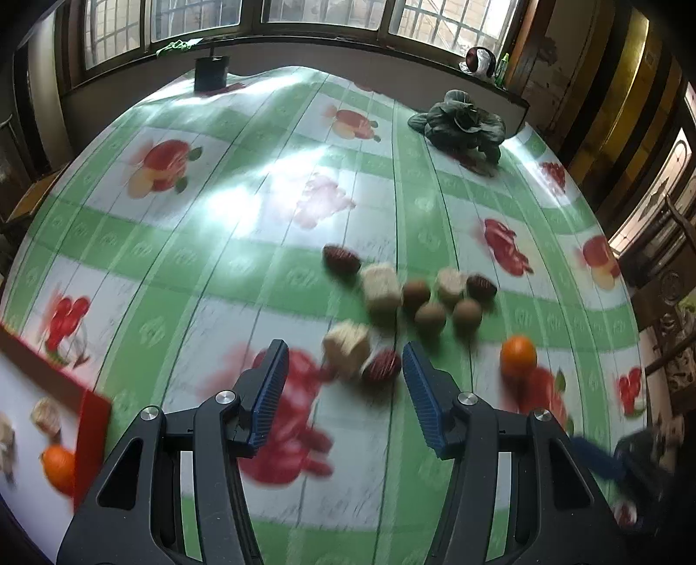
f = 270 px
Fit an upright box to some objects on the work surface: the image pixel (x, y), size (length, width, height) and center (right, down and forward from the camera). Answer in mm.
beige nougat chunk: [346, 346]; [35, 28, 27]; [5, 38, 160] mm
brown round nut: [430, 318]; [22, 18, 20]; [56, 27, 183] mm
beige nougat chunk: [381, 289]; [31, 23, 25]; [21, 6, 187] mm
brown round nut: [467, 314]; [21, 20, 20]; [88, 27, 189] mm

